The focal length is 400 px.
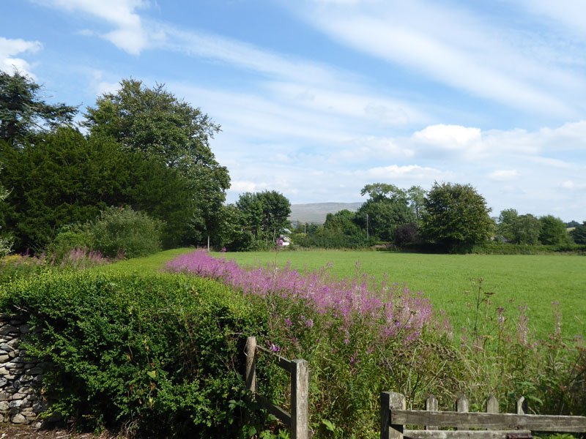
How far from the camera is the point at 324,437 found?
12.5ft

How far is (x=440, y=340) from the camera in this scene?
15.6 ft

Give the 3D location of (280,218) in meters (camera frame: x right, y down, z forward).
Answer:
(-2.09, -0.19, 68.94)

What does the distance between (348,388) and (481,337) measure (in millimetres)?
2296

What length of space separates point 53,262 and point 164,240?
14.7 m

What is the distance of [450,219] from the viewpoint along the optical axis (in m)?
53.6

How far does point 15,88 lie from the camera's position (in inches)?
1059

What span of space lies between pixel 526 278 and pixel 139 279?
20.7 meters

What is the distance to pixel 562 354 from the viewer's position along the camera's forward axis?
486 cm

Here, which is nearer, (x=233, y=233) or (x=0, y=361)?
(x=0, y=361)

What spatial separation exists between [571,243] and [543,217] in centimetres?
1210

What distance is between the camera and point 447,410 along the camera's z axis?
383cm

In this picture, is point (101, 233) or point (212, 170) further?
point (212, 170)

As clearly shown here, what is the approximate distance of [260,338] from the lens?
165 inches

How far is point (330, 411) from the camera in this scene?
397cm

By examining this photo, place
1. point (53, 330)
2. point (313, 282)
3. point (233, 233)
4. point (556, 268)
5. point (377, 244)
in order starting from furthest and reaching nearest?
1. point (377, 244)
2. point (233, 233)
3. point (556, 268)
4. point (313, 282)
5. point (53, 330)

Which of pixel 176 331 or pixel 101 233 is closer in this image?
pixel 176 331

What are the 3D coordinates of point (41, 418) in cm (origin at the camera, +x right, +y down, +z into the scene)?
(-346, 274, 547)

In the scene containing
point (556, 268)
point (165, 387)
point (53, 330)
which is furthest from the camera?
point (556, 268)

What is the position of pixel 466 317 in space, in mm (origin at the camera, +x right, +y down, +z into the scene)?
(4170, 2371, 9578)

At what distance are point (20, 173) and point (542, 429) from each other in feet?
77.6

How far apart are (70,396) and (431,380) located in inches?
175

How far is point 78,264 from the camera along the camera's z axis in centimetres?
1216
